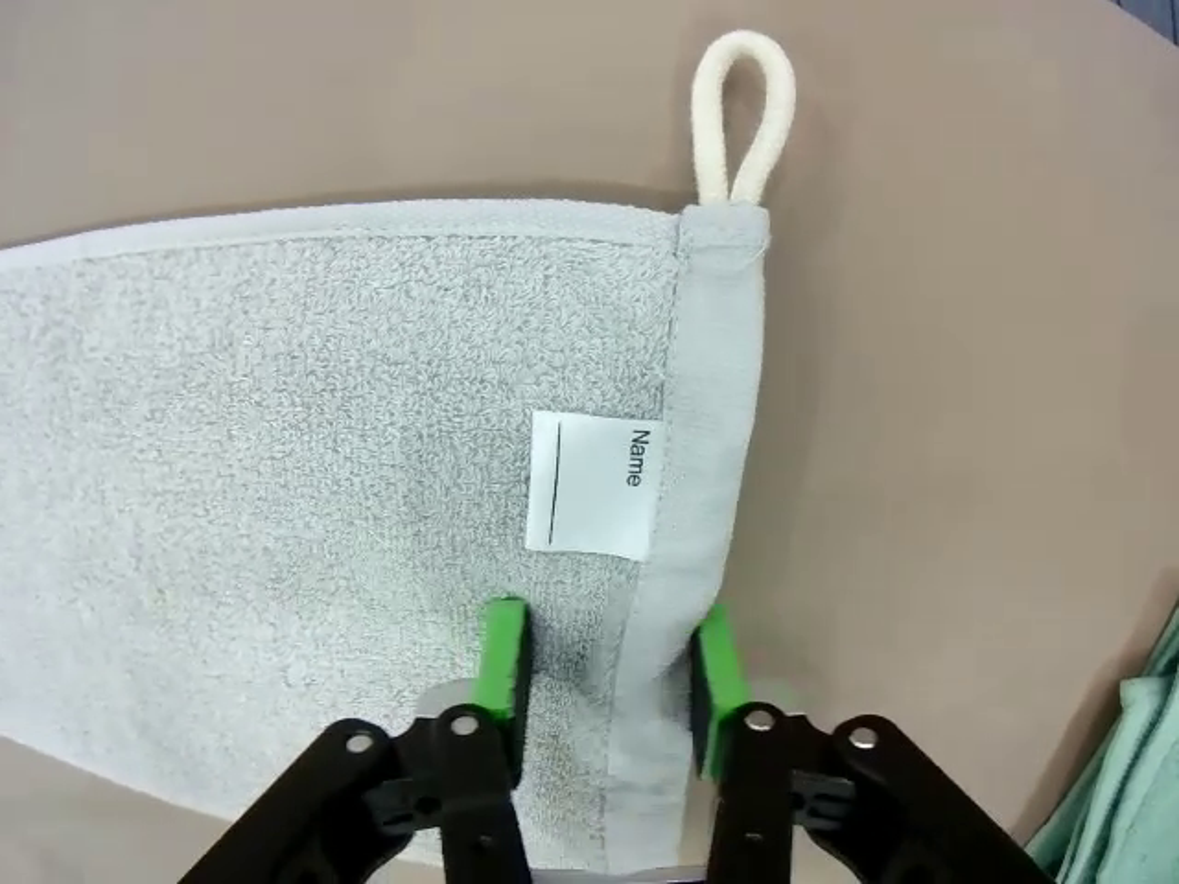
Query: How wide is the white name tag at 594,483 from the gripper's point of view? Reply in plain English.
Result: A gripper closing on the white name tag at 594,483 needs an opening of about 28 mm.
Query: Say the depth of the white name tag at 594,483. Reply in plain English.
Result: The estimated depth of the white name tag at 594,483 from the camera is 143 mm.
